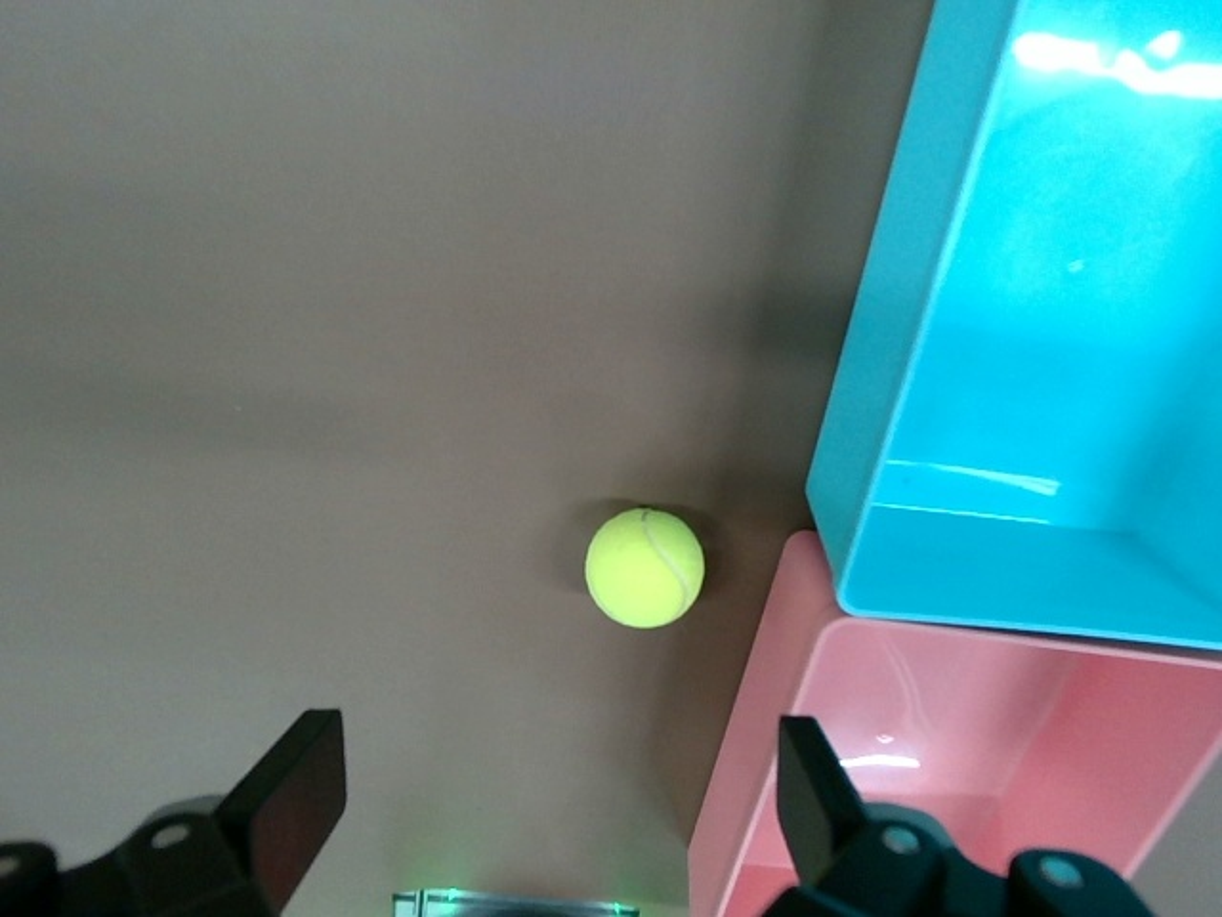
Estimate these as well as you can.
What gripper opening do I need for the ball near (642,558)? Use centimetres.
About 6.5 cm
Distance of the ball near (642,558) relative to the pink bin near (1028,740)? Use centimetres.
About 34.1 cm
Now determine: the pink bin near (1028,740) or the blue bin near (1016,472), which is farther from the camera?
The pink bin
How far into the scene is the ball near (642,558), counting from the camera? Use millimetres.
About 390 mm
